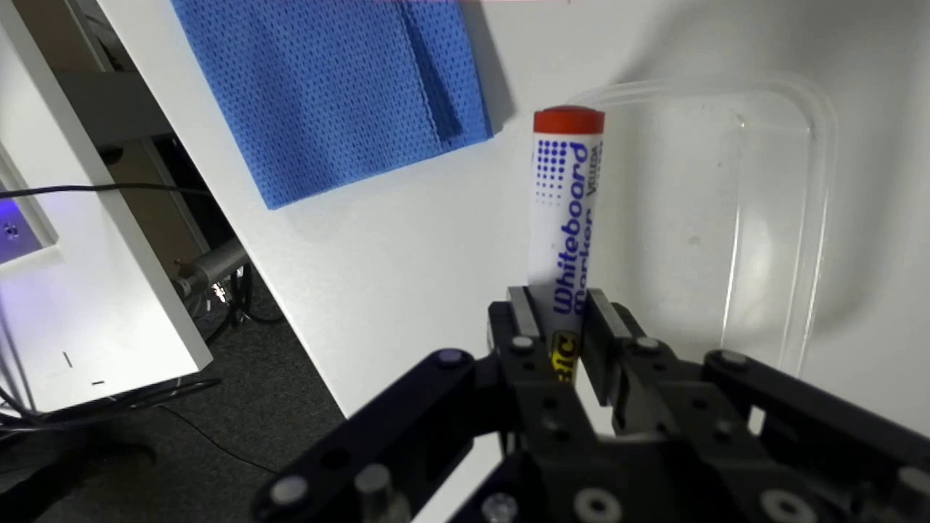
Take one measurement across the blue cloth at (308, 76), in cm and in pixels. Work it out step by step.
Physical size ≈ 12.9 cm
Opposite edges: (218, 106), (466, 25)
Size in pixels = √((466 − 218)² + (106 − 25)²) = 261 px
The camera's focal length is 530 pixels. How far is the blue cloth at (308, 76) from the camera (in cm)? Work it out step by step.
Depth = focal length × physical size ÷ size in pixels = 530 × 12.9 ÷ 261 = 26.2 cm
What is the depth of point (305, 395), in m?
1.57
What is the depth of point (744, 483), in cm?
7.9
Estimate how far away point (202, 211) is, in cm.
83.6
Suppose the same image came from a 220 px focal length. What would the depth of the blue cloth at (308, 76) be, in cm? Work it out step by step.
Depth = focal length × physical size ÷ size in pixels = 220 × 12.9 ÷ 261 = 10.9 cm
